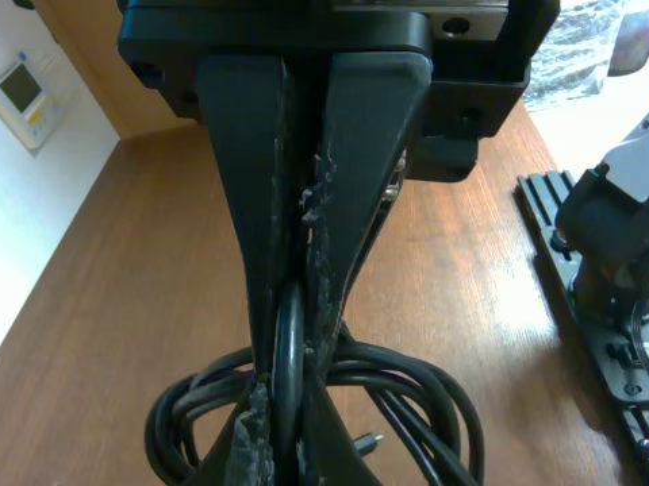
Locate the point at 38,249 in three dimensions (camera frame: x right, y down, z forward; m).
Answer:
(-0.483, 0.010, 0.706)

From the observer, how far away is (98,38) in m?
0.82

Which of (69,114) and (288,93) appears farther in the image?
(69,114)

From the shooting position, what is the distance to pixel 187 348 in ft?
1.76

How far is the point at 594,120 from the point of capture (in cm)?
179.6

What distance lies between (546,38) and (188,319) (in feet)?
6.02

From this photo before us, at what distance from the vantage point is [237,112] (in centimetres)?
9.5

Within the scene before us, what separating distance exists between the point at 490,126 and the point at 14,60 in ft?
2.82

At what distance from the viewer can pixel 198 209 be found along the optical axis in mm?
727

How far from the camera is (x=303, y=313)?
0.10m

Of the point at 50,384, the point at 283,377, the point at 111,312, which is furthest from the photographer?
the point at 111,312

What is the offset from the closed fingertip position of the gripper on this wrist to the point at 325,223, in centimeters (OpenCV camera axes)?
(0.7, -3.8, 0.0)

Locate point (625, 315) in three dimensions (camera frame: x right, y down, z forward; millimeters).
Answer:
(264, 64, 400)

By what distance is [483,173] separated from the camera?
0.63 m

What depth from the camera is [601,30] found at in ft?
5.76

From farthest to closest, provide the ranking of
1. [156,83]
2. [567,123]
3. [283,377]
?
[567,123]
[156,83]
[283,377]

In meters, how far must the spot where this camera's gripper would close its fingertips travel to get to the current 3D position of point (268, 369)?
0.008

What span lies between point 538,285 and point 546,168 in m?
0.20

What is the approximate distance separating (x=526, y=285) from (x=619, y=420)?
6.14 inches

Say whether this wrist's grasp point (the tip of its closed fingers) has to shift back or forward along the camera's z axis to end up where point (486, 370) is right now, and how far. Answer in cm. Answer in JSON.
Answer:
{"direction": "forward", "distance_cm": 34.6}

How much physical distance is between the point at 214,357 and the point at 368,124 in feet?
1.57

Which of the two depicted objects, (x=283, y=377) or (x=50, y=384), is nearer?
(x=283, y=377)

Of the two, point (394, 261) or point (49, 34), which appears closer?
point (394, 261)

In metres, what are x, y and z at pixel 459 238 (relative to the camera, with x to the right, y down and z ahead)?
(0.167, -0.006, 0.560)

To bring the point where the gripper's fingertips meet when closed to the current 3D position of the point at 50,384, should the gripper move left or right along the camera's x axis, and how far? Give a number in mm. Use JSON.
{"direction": "left", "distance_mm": 351}

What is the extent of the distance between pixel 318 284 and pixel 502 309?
0.43 meters

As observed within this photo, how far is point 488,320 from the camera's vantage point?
476 mm
